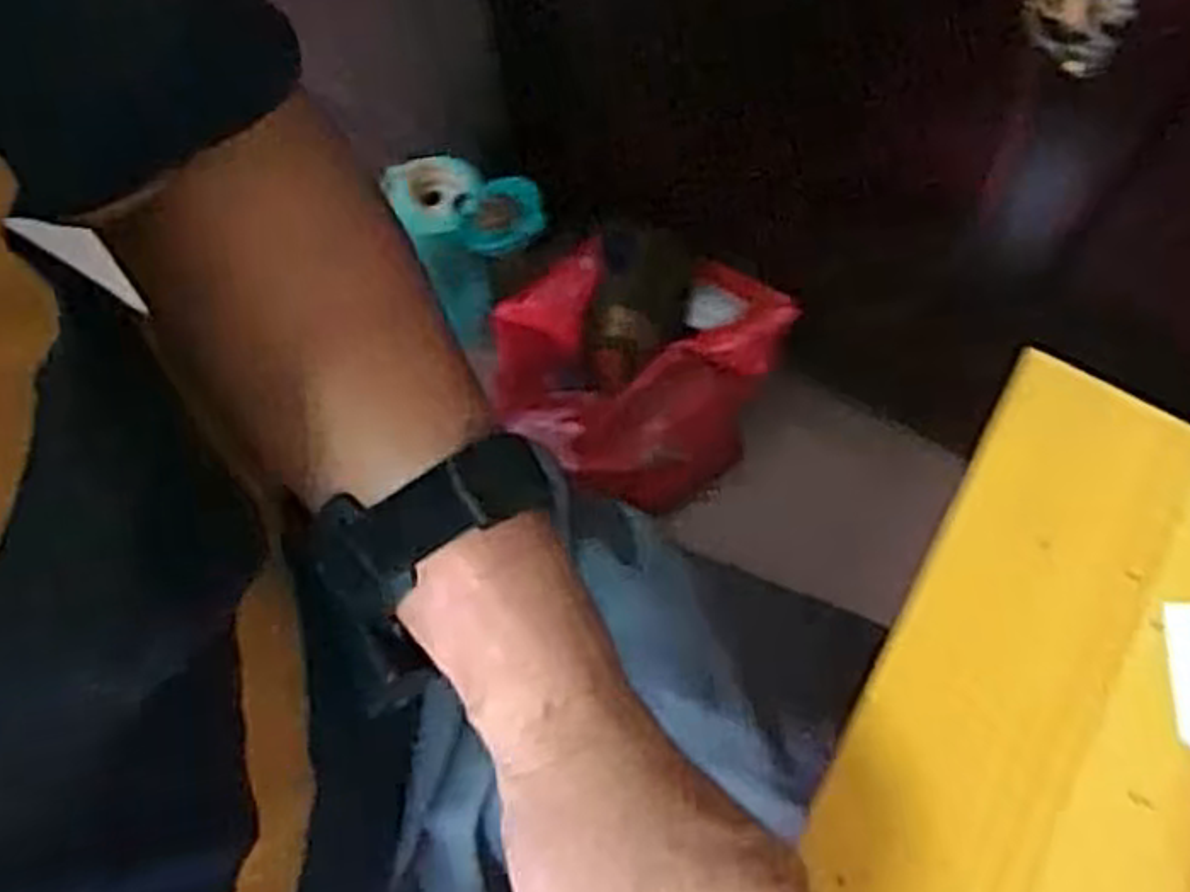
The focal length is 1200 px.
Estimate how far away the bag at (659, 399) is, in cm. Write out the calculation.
Endpoints: (494, 306), (747, 413)
Real size ≈ 21.6 cm
Size in pixels = √((747 - 494)² + (413 - 306)²) = 275 px
Depth = focal length · real size / size in pixels = 1200 · 21.6 / 275 = 94.3 cm
